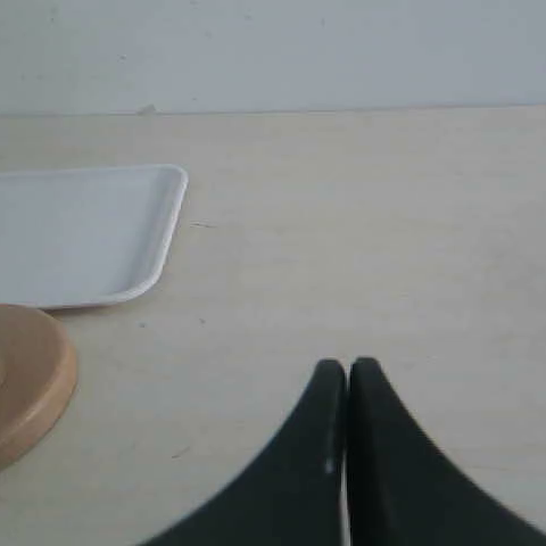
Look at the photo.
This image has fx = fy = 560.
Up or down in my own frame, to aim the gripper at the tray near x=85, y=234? It's down in the gripper's frame.
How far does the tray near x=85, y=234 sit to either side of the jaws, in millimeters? It's 219 millimeters left.
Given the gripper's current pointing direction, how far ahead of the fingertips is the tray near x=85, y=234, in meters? 0.349 meters.
